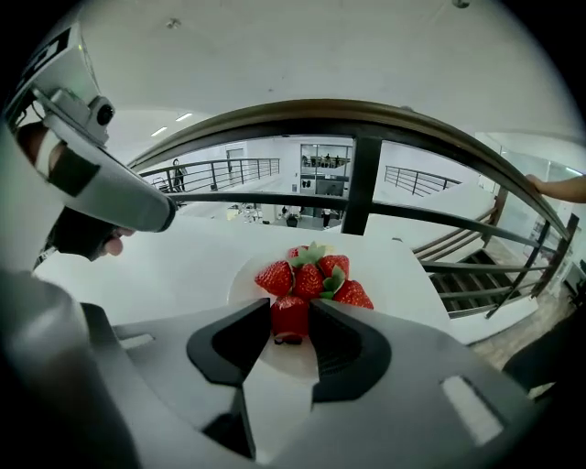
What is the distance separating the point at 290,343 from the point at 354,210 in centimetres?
28.4

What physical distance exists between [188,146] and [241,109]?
0.233 m

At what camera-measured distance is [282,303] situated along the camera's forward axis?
9.8cm

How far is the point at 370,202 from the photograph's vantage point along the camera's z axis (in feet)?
0.906

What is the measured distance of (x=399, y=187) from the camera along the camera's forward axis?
3.805 meters

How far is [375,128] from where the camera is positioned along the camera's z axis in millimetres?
225

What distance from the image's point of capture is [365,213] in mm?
290

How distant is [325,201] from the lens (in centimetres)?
33.0

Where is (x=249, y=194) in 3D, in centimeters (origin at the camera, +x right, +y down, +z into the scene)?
(-13.1, -11.2, 40.0)

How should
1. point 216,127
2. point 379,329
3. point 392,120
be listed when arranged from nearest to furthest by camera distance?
point 379,329 → point 392,120 → point 216,127

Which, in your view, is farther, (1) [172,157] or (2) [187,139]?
(1) [172,157]

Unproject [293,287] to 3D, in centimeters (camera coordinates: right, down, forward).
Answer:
(0.1, 4.6, 11.0)

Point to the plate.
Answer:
(243, 286)

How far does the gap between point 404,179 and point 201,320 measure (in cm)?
542.0

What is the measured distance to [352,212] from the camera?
0.992ft

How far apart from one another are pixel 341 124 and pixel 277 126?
0.145 metres

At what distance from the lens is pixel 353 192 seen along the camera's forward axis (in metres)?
0.280
